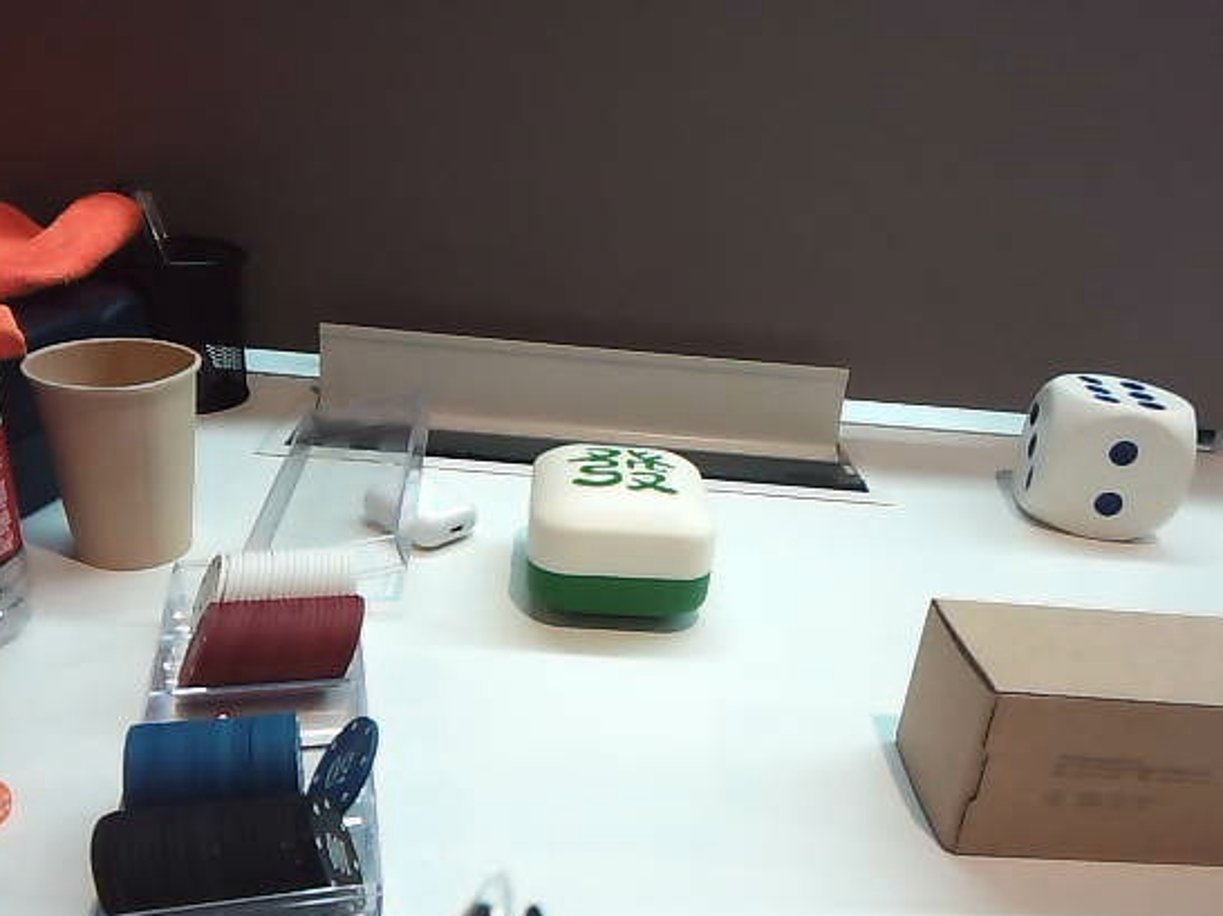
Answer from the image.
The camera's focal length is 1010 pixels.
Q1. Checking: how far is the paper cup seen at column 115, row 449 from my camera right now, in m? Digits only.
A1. 0.452

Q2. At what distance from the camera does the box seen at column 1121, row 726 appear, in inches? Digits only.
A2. 13.3

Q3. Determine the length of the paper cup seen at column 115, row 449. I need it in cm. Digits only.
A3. 10.9

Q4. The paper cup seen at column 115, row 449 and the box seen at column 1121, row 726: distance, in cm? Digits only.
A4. 41.6

